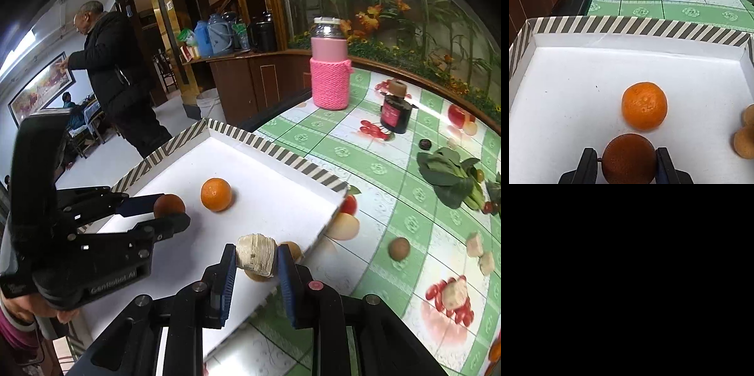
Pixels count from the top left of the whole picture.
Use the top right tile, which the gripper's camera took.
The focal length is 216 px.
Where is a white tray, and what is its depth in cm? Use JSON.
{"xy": [551, 64], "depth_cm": 19.6}
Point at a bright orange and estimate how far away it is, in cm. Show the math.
Position in the image: (644, 105)
Edge pixels: (641, 81), (646, 131)
Span in pixels = sqrt((646 - 641)^2 + (131 - 81)^2) = 50 px
Actual span: about 3.4 cm
Distance = focal length * actual span / span in pixels = 216 * 3.4 / 50 = 14.7 cm
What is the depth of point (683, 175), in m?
0.093
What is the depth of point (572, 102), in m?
0.174
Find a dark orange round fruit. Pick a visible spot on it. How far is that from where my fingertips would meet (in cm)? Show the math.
Where the fingertips would meet: pixel (624, 154), depth: about 13.1 cm
Dark orange round fruit: pixel (628, 162), depth: about 10.1 cm
Ahead = object depth - fingertip depth = 10.1 - 13.1 = -3.0 cm
Right of the fingertips: about 0.2 cm
Down from the fingertips: about -0.4 cm
Straight-line distance = sqrt(ahead^2 + right^2 + down^2) = sqrt((-3.0)^2 + 0.2^2 + (-0.4)^2) = 3.0 cm
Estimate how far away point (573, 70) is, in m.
0.193
